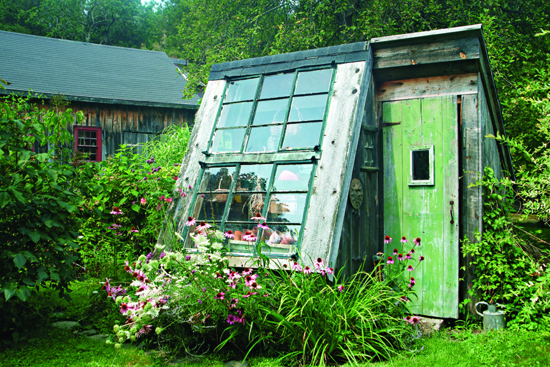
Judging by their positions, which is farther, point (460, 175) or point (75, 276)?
point (460, 175)

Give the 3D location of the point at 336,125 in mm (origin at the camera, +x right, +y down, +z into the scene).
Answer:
(632, -601, 4441)

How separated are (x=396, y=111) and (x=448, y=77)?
0.65m

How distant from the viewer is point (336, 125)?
4.44 metres

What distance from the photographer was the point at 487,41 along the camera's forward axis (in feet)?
28.7

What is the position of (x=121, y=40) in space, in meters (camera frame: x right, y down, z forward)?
(-11.54, -10.76, 32.53)

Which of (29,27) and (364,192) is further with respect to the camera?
(29,27)

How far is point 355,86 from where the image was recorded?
455 centimetres

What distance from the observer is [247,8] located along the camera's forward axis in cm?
1455

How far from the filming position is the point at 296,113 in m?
4.79

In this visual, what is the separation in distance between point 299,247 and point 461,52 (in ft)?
8.69

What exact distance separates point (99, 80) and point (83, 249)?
10.9 meters

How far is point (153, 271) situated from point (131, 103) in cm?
1145

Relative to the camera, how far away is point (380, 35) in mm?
11367

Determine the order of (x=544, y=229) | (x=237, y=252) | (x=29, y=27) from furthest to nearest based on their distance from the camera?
(x=29, y=27)
(x=544, y=229)
(x=237, y=252)

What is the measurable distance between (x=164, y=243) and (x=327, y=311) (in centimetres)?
205

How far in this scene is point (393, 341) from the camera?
3664 mm

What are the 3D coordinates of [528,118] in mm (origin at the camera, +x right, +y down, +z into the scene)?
(5194, -1319, 8828)

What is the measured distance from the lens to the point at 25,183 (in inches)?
143

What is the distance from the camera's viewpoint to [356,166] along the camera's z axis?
176 inches

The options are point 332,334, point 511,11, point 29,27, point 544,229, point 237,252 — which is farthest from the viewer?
point 29,27

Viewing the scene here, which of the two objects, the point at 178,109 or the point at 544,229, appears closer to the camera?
the point at 544,229

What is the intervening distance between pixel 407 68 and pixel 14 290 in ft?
14.2
